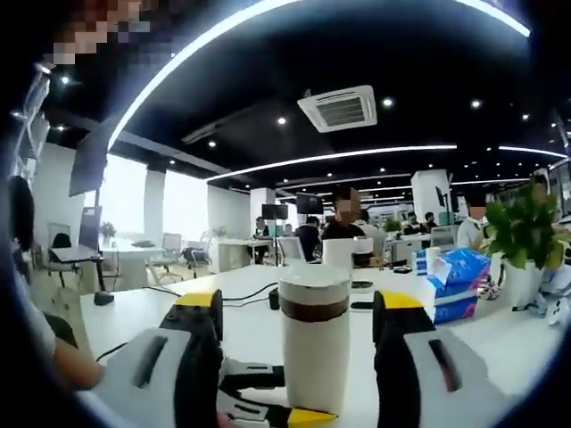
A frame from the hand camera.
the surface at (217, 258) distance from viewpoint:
3.65 meters.
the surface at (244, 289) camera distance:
0.75 meters.
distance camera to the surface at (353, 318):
0.46 meters.
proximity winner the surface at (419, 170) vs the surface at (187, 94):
The surface at (187, 94).
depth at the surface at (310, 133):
3.54 meters.
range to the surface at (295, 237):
2.45 meters.
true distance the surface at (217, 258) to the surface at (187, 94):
3.20 meters.
